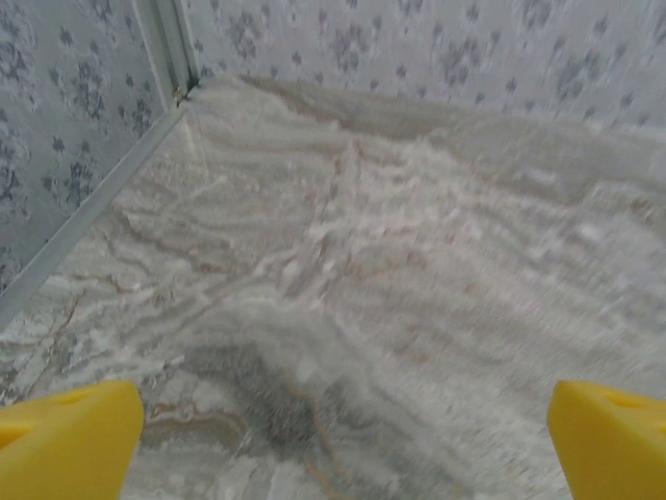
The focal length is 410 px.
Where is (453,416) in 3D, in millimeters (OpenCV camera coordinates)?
(64, 87, 213)

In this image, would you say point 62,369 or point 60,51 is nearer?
point 62,369

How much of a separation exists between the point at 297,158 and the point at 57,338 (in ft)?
0.71

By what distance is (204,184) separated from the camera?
1.061 ft

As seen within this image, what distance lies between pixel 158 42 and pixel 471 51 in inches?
13.83

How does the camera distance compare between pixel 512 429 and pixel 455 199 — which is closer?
pixel 512 429

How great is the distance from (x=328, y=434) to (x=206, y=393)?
0.222 feet

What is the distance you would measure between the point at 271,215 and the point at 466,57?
294mm

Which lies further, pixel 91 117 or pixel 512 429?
pixel 91 117

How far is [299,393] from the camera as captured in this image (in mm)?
218

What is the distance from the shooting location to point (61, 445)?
2.61 inches

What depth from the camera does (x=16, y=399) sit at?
0.686ft

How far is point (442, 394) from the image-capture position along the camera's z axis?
0.723ft

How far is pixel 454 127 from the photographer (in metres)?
0.39

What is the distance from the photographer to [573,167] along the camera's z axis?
1.169ft

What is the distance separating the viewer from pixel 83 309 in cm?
24.5

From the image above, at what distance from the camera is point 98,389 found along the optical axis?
0.08 meters

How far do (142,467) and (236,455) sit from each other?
4.4 centimetres

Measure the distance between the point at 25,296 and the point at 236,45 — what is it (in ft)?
1.18

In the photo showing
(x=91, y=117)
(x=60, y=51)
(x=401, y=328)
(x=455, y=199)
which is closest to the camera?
(x=401, y=328)

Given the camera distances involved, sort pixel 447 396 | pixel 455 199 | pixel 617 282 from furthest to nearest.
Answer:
pixel 455 199, pixel 617 282, pixel 447 396

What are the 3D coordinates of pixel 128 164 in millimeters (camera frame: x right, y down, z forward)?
(-170, -72, 340)

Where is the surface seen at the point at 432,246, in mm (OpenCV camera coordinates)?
(72, -3, 290)
